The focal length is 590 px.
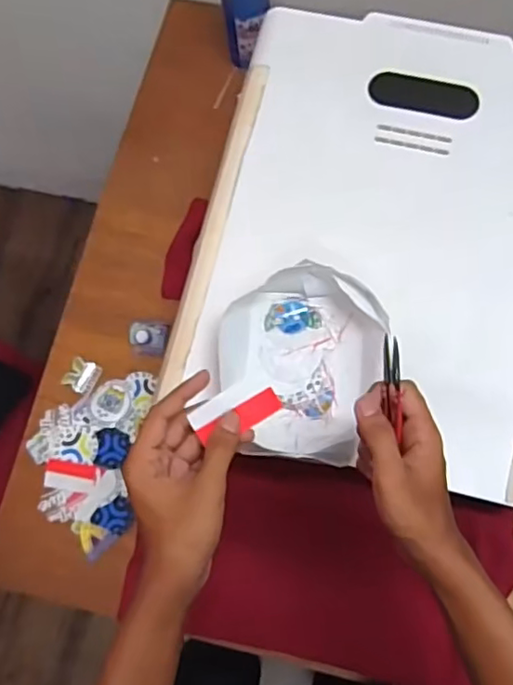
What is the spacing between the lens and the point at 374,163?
68.1 cm

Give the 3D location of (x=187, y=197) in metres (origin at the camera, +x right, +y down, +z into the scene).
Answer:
(-0.099, -0.203, 0.899)

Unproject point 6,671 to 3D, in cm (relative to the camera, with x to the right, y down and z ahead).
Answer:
(-61.5, 80.9, 136.8)

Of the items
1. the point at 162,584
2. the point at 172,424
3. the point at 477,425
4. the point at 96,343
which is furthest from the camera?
the point at 96,343

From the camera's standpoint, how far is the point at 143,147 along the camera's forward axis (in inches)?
35.26

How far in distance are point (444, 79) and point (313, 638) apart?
2.223 ft

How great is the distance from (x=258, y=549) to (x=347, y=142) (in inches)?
19.33

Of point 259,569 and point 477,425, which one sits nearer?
point 477,425

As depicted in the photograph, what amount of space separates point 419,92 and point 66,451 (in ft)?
1.966

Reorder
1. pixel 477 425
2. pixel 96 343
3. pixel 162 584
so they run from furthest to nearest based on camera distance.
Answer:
pixel 96 343
pixel 477 425
pixel 162 584

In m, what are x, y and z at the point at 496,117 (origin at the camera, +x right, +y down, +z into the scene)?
(0.263, -0.239, 0.670)

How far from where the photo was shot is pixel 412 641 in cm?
66.1

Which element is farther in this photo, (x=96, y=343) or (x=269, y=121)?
(x=96, y=343)

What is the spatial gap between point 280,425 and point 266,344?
0.287 feet

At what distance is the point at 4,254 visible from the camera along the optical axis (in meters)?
1.780

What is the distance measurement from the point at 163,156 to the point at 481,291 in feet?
1.669

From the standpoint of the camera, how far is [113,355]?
817mm

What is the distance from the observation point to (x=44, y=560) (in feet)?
2.375

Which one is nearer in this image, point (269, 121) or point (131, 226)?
point (269, 121)

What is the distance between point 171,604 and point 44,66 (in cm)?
214.2

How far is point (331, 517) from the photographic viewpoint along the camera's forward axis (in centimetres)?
69.8

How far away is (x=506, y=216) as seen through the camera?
0.638 meters

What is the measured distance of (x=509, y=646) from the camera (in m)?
0.371
